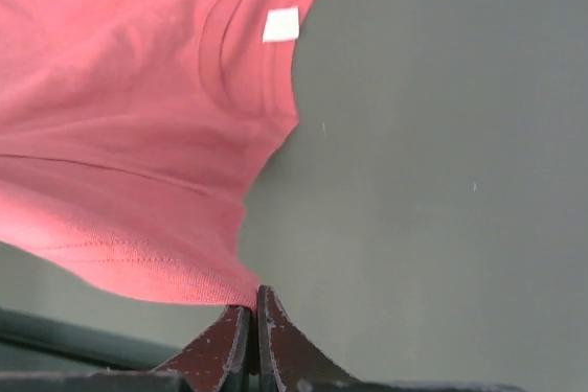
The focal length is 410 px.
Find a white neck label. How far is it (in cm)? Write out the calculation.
Location: (281, 24)
Edge pixels: (265, 25), (298, 23)
Size in pixels = sqrt((298 - 265)**2 + (25 - 23)**2) = 33 px
Real size ~ 3.0 cm
Depth = focal length * real size / size in pixels = 410 * 3.0 / 33 = 37.3 cm
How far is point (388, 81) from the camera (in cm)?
36.6
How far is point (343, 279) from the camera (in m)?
0.397
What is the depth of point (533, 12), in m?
0.340
